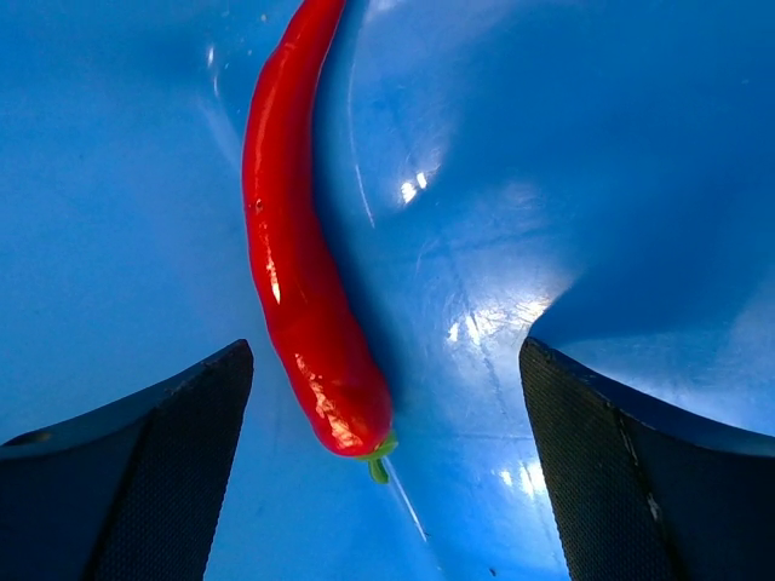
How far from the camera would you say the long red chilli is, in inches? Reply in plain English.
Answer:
Looks like 6.0 inches.
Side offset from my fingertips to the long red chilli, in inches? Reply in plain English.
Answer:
About 1.1 inches left, I think.
